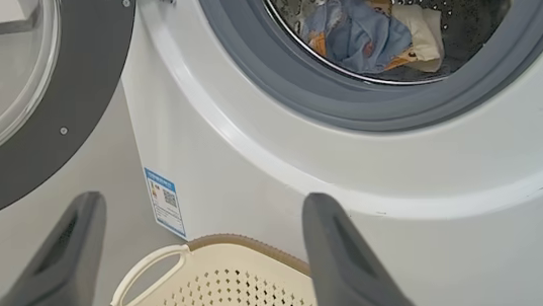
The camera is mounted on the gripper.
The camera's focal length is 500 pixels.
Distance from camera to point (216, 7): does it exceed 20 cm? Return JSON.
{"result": true}
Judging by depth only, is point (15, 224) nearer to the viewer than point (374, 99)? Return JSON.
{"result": false}
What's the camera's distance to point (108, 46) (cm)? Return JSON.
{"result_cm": 46.7}
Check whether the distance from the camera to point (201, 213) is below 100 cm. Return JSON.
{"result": true}
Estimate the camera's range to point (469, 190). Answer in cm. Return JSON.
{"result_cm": 40.7}
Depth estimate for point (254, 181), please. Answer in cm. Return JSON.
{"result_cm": 54.2}
